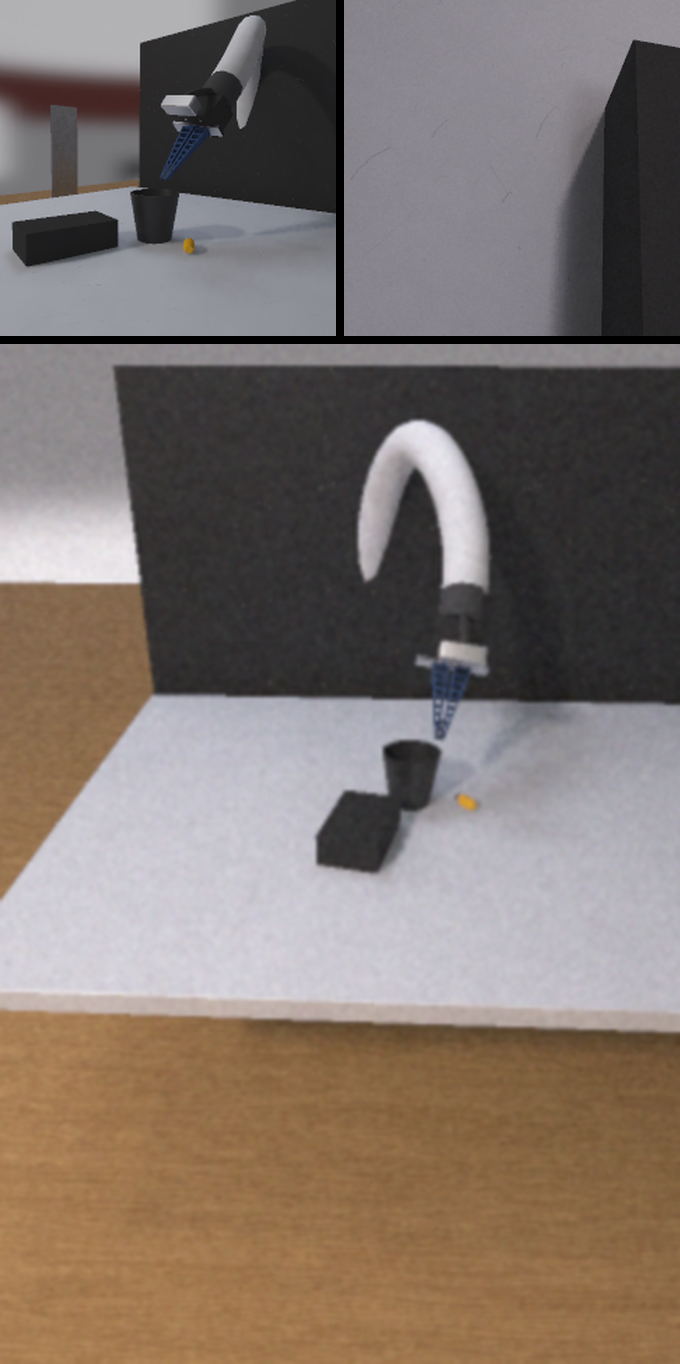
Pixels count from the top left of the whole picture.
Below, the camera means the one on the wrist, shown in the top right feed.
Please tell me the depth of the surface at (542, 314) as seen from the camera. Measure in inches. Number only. 9.5
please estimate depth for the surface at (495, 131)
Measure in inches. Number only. 11.5
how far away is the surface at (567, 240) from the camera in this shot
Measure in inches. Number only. 10.4
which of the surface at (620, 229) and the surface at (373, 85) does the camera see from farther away surface at (373, 85)
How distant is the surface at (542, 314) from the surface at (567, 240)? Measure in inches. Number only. 1.4
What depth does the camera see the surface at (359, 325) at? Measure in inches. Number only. 8.9
